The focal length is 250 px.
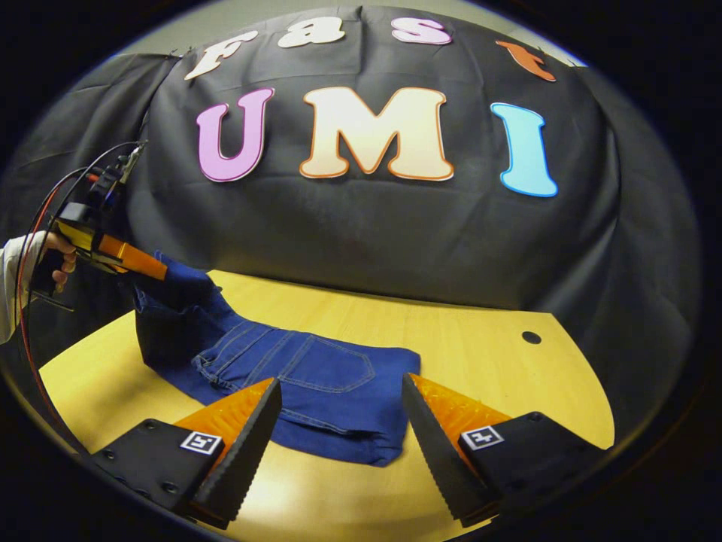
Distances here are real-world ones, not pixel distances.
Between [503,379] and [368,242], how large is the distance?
1.515 ft

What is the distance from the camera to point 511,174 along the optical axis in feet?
1.481

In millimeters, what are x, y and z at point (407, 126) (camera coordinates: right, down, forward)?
(116, -387, 464)

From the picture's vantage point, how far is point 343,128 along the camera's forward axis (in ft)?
1.599

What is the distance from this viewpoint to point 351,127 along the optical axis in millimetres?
484

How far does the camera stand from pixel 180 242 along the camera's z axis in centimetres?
73.2

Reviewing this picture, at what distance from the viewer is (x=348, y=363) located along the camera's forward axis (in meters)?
0.348

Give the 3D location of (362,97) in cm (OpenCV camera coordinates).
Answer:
(1.6, -49.0, 44.9)

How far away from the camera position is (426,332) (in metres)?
0.496

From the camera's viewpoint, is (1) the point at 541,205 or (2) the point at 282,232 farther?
(2) the point at 282,232

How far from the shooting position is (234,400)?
0.098 meters

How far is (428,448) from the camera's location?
0.261ft

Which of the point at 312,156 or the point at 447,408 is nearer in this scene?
the point at 447,408

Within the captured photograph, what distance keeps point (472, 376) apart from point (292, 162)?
0.666 m

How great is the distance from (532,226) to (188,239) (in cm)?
109.6

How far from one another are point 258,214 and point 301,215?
0.139 m

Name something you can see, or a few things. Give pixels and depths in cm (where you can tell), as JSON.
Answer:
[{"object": "table", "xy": [501, 361], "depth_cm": 38.8}, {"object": "jeans", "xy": [329, 391], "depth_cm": 28.8}, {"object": "pale sleeve", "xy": [4, 286]}]

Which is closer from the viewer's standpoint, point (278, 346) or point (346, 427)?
point (346, 427)
